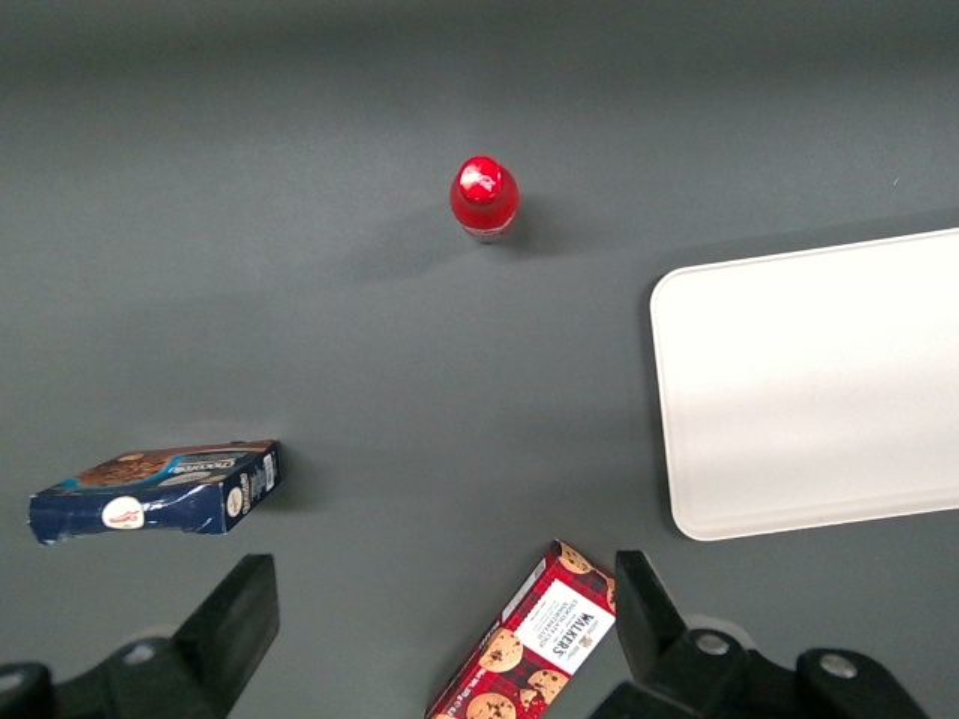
Question: What tool-frame translation puts the tip on the red bottle at column 484, row 196?
Answer: Head 0.6in right, 5.0in up and 9.9in forward.

Question: Which side of the fingers is the red cookie box at column 532, row 637 on, and how far over?
Answer: Close to 2.2in right.

Question: Using the camera on the wrist, should the hand be nudged up or down to point right at the red cookie box at column 532, row 637?
Answer: Move the hand down.

Question: The red cookie box at column 532, row 637 — how far ahead of the fingertips along the approach axis?
Answer: The red cookie box at column 532, row 637 is 12.2in ahead.

